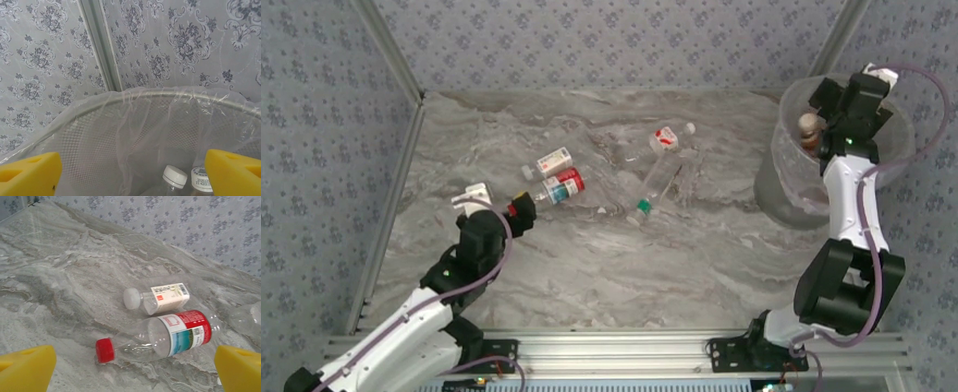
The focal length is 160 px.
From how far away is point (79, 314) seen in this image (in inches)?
11.09

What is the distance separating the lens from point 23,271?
0.304 metres

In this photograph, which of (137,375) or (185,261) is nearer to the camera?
(137,375)

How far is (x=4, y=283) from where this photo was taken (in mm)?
277

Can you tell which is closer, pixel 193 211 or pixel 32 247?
pixel 32 247

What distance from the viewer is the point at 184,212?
19.32 inches

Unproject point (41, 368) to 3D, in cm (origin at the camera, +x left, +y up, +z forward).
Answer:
(4.7, -3.8, 8.2)

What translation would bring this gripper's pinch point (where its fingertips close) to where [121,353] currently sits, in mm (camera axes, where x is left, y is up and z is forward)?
(16, -47, 129)

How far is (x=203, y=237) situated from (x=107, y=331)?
18.18 inches

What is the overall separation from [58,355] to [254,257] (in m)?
0.670

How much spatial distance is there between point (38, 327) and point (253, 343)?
0.443 m

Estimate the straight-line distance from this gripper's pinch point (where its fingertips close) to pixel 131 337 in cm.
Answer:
14.9

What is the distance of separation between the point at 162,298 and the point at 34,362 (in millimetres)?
247

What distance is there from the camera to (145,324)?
0.254m

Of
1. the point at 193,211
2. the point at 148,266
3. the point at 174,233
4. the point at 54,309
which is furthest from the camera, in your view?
the point at 174,233

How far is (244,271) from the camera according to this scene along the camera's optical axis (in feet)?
1.889

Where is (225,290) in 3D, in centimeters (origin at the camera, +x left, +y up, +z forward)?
(-27.3, 1.1, 46.4)

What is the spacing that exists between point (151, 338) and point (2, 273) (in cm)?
28.9

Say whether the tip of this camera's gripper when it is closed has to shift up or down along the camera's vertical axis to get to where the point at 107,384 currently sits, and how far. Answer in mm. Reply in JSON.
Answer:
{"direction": "down", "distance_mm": 93}

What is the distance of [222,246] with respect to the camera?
54.8 cm

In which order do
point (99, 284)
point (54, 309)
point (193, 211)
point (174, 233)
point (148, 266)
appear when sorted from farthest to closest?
point (174, 233) → point (193, 211) → point (148, 266) → point (99, 284) → point (54, 309)

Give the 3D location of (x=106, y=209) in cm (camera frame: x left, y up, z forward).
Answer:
(8.4, 27.7, 51.8)

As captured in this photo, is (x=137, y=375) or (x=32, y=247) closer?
(x=137, y=375)

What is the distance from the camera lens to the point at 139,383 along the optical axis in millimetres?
238

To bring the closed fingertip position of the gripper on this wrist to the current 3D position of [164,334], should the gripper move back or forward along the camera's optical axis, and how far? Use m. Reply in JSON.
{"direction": "forward", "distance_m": 0.145}

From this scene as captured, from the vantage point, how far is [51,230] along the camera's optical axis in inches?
16.09

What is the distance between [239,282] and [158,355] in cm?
43.8
